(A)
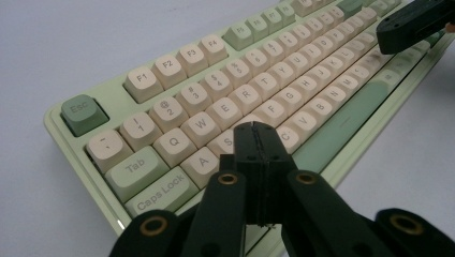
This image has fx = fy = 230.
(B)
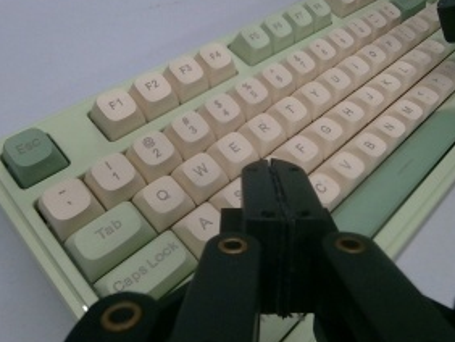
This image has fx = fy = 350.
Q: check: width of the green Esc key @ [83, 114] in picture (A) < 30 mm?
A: yes
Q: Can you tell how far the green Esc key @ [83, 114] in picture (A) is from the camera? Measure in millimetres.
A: It's 124 mm away.
